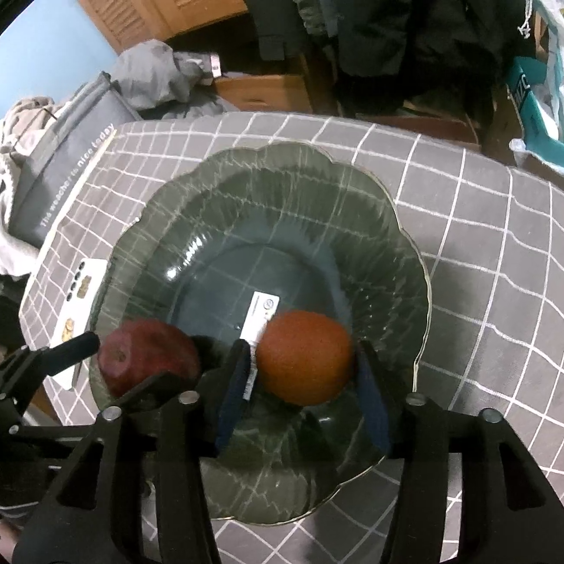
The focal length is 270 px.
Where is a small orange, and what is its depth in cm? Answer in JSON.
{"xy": [303, 349], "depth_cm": 9.5}
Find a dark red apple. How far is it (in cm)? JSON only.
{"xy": [142, 349], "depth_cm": 13.8}
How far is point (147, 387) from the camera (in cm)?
10.6
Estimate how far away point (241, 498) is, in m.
0.14
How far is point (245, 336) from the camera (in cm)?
17.9
